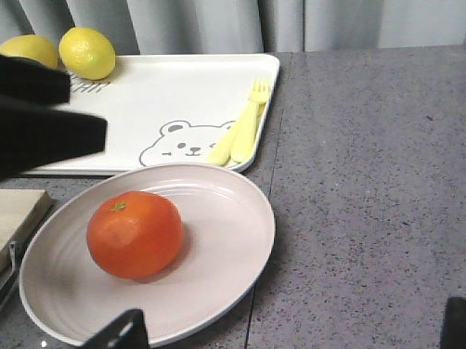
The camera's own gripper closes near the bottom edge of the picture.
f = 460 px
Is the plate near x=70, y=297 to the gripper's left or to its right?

left

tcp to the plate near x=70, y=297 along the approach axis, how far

approx. 8.7 in

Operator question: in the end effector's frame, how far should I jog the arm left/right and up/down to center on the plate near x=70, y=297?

7.1 in left / 4.8 in down

